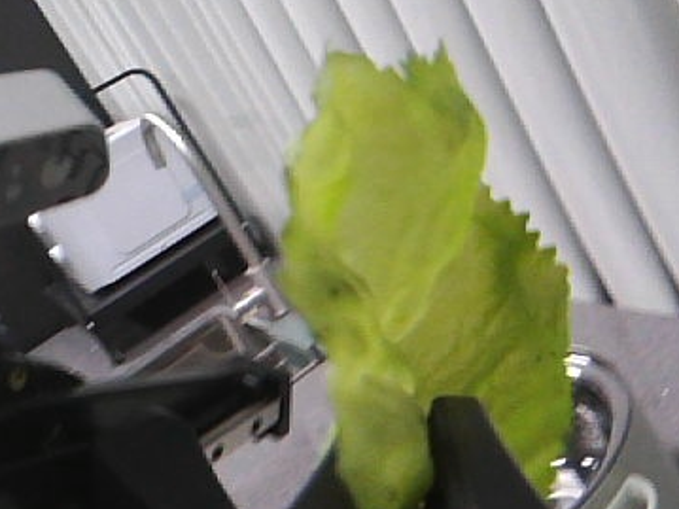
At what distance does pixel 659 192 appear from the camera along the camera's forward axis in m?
0.81

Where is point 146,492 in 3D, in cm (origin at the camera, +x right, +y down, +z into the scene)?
(-4.0, 5.0, 20.3)

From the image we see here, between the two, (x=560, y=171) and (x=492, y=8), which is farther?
(x=560, y=171)

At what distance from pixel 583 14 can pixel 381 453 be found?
716mm

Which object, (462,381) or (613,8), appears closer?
(462,381)

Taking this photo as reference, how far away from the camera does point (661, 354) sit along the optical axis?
0.87 metres

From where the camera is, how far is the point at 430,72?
0.370 feet

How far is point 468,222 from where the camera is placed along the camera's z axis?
0.374ft

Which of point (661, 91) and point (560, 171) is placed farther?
point (560, 171)

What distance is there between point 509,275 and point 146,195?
1711 mm

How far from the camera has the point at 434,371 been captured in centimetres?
12.0

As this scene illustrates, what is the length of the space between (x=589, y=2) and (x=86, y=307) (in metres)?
1.28

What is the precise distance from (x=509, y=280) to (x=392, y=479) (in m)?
0.04

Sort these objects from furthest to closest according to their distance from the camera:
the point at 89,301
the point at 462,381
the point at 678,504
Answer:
the point at 89,301
the point at 678,504
the point at 462,381

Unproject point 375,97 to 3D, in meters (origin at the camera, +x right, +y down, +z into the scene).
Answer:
(0.004, -0.018, 0.107)

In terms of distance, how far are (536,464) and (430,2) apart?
2.789 feet

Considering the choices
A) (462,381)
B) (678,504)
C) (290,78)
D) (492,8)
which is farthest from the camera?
(290,78)

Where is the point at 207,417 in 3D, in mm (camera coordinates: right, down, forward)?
(-34, 43, 251)

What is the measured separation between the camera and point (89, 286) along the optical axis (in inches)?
70.63

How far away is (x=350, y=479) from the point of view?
0.305ft

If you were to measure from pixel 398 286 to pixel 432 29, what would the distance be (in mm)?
884

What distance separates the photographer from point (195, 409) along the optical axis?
0.25 meters

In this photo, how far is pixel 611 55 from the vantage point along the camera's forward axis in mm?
760
